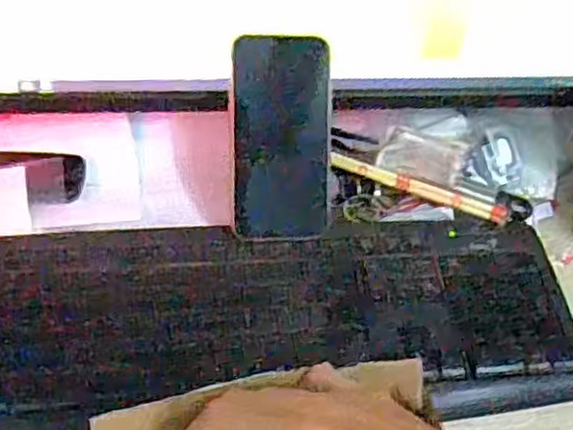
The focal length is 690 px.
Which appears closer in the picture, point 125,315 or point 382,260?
point 125,315

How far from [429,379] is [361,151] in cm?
20.9

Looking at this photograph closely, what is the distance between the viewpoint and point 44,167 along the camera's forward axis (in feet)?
1.77

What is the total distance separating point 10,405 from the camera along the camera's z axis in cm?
42.8

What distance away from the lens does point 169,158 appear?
570 mm

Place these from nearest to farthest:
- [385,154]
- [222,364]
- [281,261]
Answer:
[222,364], [281,261], [385,154]

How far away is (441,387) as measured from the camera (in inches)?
18.52

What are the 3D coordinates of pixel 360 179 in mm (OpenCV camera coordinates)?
(60, -28, 565)

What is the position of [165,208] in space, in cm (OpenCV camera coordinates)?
(-9.6, -0.5, 54.7)

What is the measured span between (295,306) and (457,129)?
22.1 centimetres

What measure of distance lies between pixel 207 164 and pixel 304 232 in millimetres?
109

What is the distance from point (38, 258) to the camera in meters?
0.47

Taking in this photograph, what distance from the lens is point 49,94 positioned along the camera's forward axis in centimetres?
50.5

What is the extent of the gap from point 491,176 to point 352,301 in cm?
17.7

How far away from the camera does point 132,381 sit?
0.45 metres

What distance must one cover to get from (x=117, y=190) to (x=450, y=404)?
296 millimetres

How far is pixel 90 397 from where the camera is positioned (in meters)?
0.44

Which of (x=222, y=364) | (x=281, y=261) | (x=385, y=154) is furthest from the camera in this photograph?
(x=385, y=154)

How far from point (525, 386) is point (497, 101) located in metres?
0.25

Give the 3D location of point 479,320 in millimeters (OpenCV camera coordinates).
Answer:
(137, 75, 497)

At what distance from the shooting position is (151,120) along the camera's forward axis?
0.57 m

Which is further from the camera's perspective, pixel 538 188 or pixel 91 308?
pixel 538 188

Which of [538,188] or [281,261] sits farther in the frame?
[538,188]
